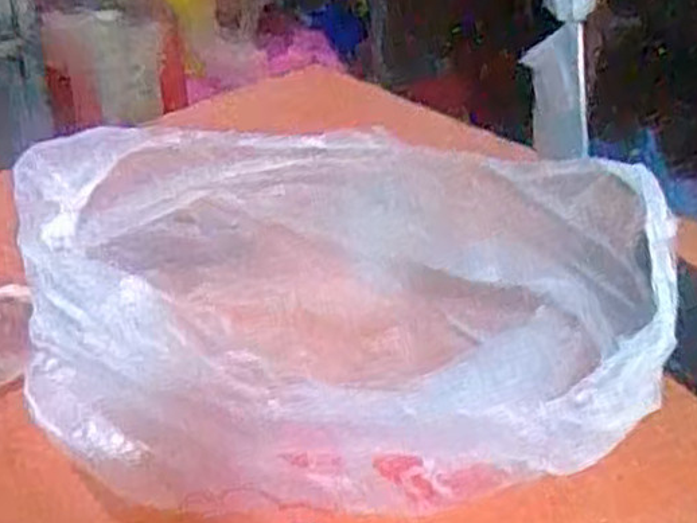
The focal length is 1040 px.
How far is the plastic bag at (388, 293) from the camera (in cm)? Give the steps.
Endpoints: (31, 306), (678, 318)
Physical size: about 28.1 cm
Size in the image = sqrt((678 - 31)^2 + (318 - 306)^2) = 647 px
Distance = focal length * physical size / size in the image = 1040 * 28.1 / 647 = 45.2 cm
